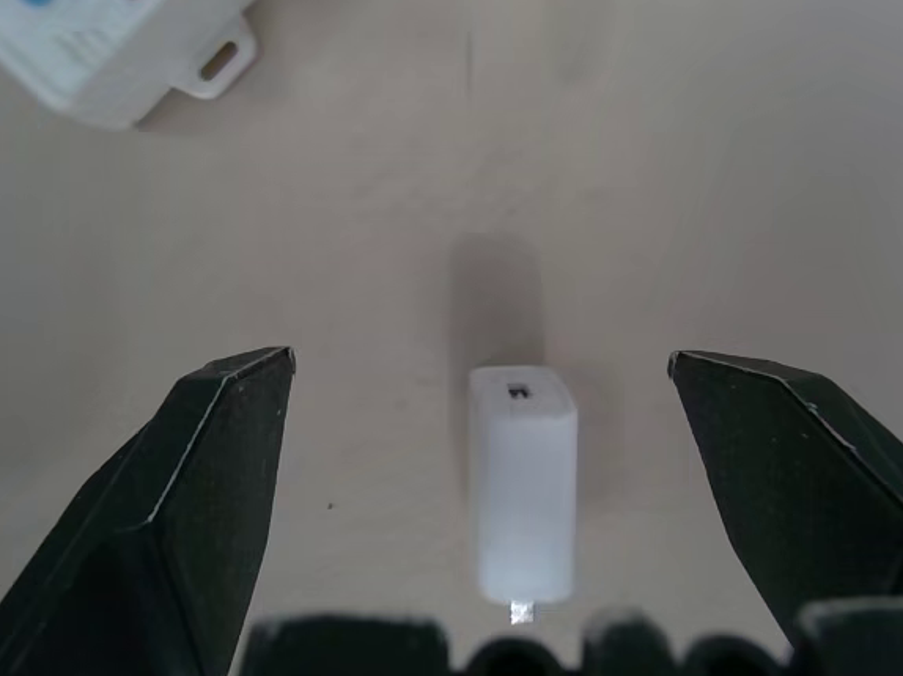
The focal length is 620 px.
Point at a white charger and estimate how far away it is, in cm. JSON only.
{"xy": [523, 481], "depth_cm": 13.9}
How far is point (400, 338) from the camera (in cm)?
15.8
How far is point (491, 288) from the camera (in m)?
0.16
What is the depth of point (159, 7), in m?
0.12
